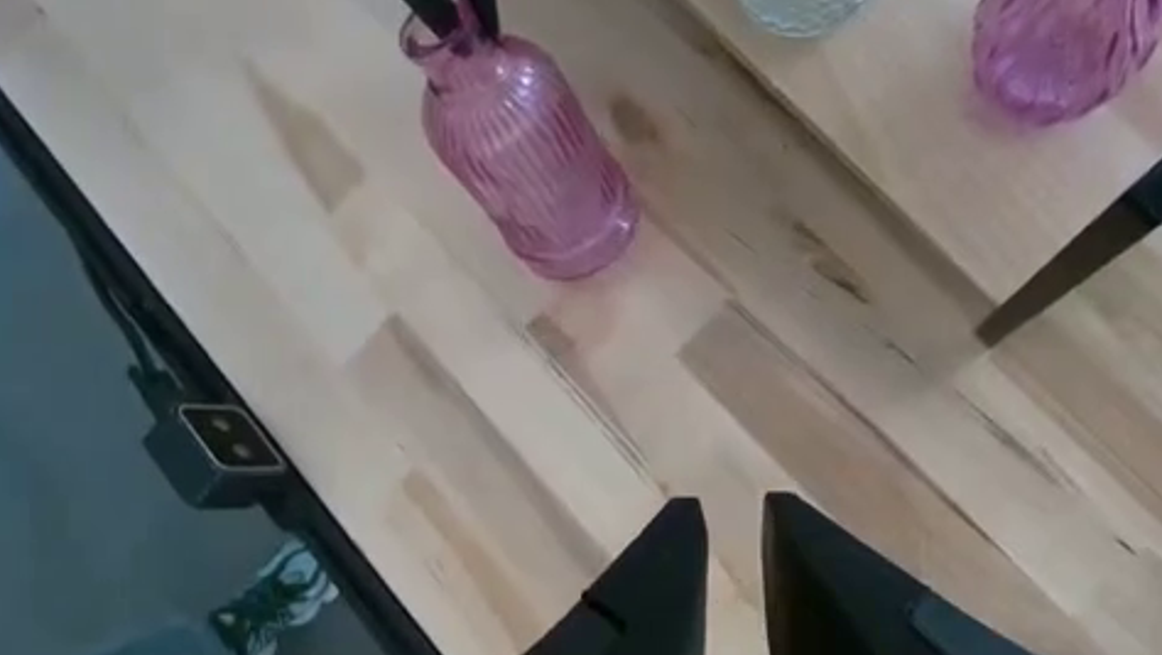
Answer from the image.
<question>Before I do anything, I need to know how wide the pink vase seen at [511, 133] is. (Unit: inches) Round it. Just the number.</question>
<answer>2</answer>
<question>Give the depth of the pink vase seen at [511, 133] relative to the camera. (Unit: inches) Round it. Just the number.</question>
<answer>12</answer>
